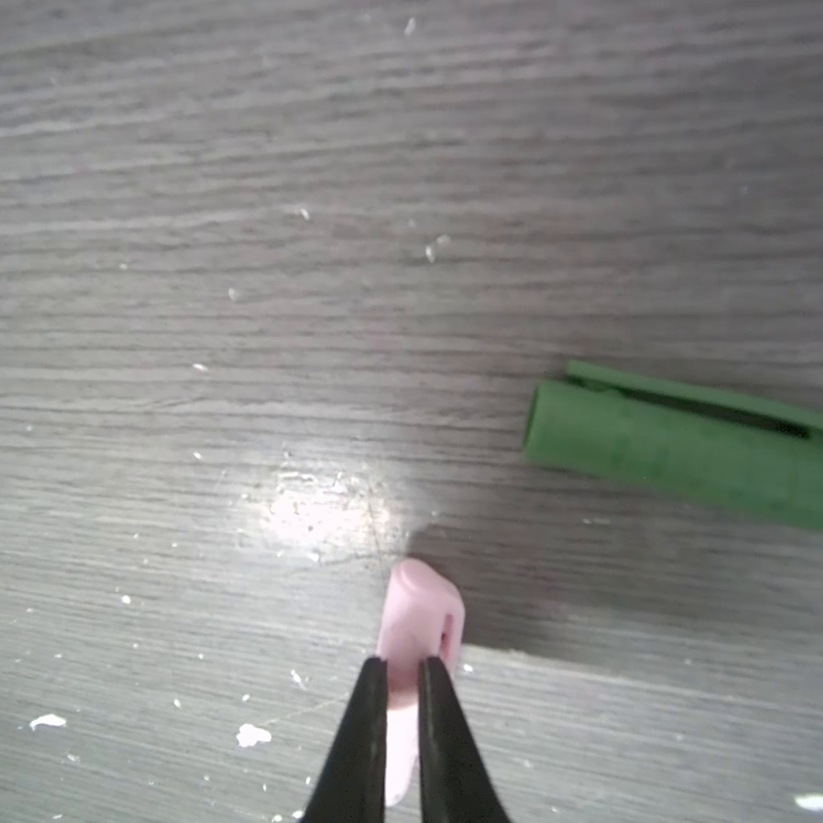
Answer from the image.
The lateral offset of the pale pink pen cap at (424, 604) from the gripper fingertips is 5mm to the right.
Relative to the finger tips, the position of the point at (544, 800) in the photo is lower.
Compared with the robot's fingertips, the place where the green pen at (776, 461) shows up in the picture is higher.
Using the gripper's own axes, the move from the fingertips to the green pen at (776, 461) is 58mm to the right, 50mm up and 2mm back.
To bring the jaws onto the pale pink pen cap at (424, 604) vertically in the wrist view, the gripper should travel 12mm up.
